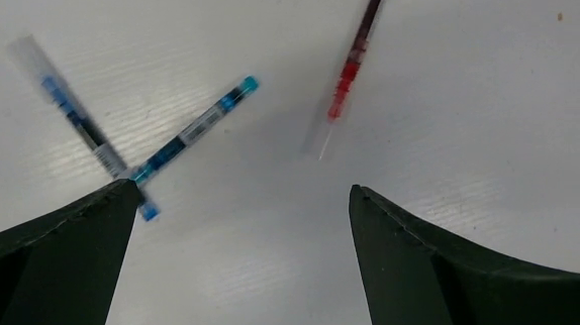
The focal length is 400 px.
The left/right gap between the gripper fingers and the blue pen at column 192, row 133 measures 3.5 cm left.
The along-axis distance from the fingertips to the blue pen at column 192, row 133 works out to 8.3 cm.
